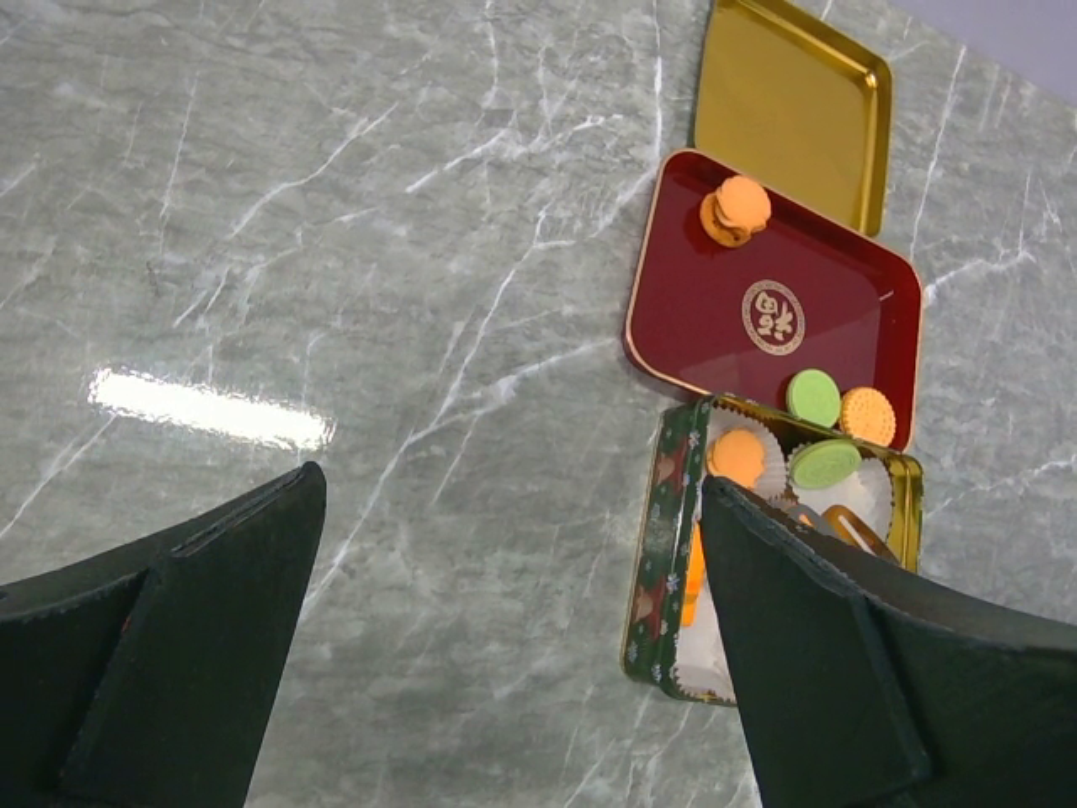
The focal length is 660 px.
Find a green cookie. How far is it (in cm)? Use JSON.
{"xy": [825, 463], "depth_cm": 42.6}
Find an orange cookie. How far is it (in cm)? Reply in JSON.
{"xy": [869, 419], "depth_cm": 46.9}
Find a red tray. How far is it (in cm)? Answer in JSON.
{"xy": [838, 310], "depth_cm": 49.4}
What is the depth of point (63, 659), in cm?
6.9
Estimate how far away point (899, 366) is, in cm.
49.3
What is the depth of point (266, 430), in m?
0.341
